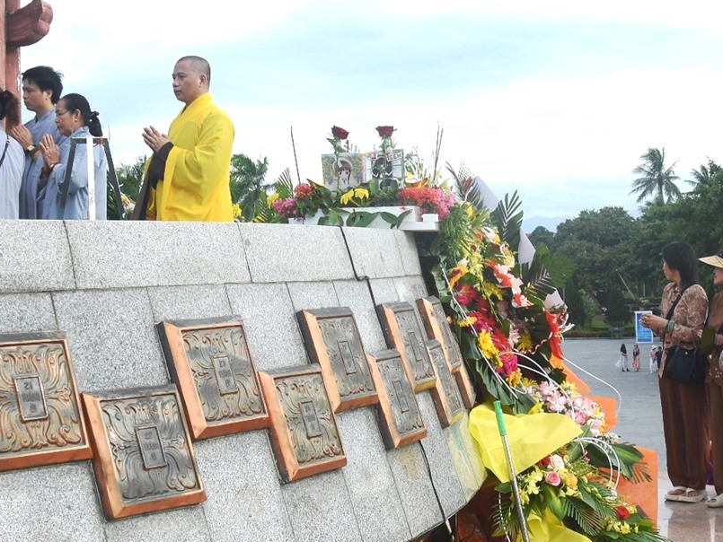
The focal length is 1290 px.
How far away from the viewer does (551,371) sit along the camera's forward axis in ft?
20.6

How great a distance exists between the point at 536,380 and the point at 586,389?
1.33 ft

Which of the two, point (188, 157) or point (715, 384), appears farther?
point (715, 384)

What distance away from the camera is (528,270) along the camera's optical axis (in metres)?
6.56

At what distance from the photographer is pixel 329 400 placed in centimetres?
356

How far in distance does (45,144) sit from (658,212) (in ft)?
145

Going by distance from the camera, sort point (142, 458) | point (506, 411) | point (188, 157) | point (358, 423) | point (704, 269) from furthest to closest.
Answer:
point (704, 269), point (188, 157), point (506, 411), point (358, 423), point (142, 458)

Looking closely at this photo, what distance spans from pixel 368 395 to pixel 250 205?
207 inches

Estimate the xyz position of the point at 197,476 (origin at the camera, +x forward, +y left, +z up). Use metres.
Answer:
(3.01, 0.37, -0.47)

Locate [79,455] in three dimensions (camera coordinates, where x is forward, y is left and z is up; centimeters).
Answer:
(279, 58, -38)

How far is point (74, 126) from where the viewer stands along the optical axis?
290 inches

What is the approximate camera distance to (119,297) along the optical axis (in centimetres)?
309

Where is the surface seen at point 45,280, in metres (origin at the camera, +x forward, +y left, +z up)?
(2.95, 0.69, -0.02)

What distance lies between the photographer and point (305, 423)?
3432 mm

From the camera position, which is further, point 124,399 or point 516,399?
point 516,399

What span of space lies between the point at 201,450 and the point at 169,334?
0.28 m

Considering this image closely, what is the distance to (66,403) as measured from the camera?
9.25ft

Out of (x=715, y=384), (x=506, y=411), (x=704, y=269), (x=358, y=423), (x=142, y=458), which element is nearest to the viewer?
(x=142, y=458)

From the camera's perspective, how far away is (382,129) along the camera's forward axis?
652cm

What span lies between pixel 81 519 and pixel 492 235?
150 inches

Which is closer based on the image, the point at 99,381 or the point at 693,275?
the point at 99,381

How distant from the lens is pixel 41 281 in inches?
116

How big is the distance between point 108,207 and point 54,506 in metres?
5.03
